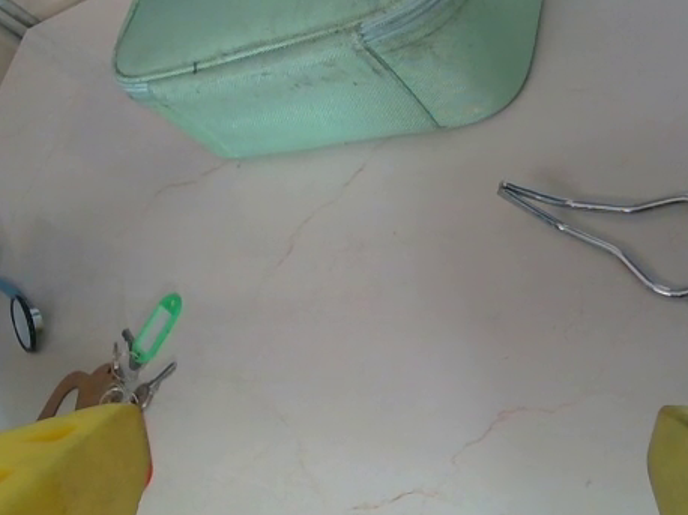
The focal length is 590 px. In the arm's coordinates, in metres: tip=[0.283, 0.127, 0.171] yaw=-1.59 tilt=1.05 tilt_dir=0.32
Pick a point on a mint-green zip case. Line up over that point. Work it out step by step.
Mint-green zip case: pixel (328, 3)
Going straight down, the gripper lands at: (615, 496)
Error right in the image: about -0.079 m
Error up in the image: about 0.211 m
Image right, in the arm's axes = (cos(yaw), sin(yaw)) = (cos(-1.59), sin(-1.59)) = (-0.019, -1.000)
Image up, in the arm's axes = (-sin(yaw), cos(yaw)) = (1.000, -0.019)
Move = error right * image right + error up * image up = -0.079 * (-0.019, -1.000) + 0.211 * (1.000, -0.019) = (0.213, 0.075) m
New position = tip + move = (0.283, 0.127) + (0.213, 0.075) = (0.496, 0.202) m
Distance to move = sqrt(0.213^2 + 0.075^2) = 0.226 m
Lined up already (within 0.02 m)? 0.226 >= 0.02, so no
